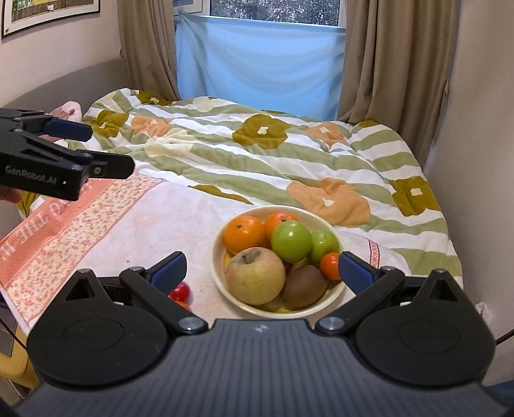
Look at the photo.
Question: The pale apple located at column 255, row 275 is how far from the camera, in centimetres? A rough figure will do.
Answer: 26

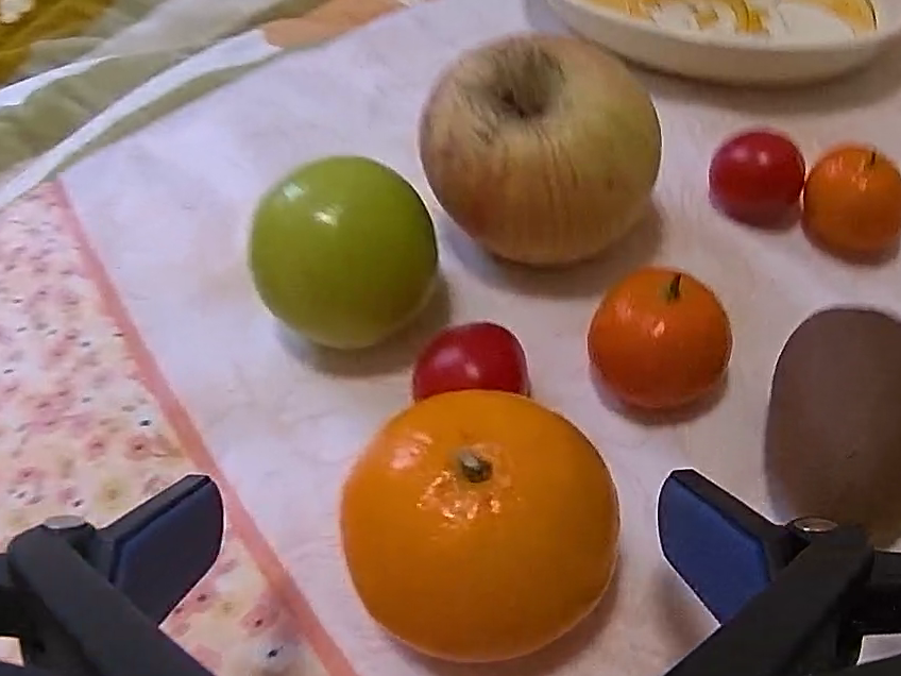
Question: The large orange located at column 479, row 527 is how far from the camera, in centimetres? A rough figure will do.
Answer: 15

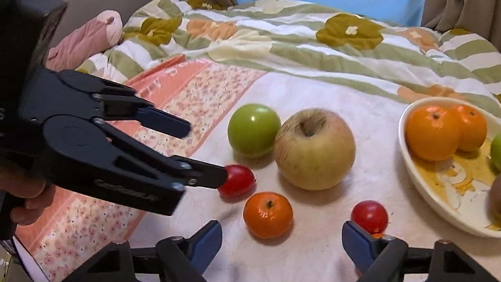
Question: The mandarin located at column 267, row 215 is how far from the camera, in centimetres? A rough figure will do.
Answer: 20

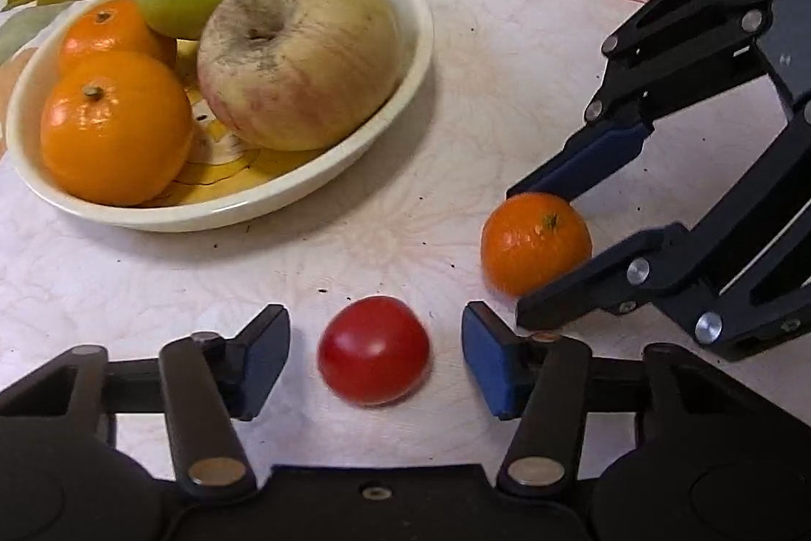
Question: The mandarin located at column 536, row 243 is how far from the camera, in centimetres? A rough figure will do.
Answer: 16

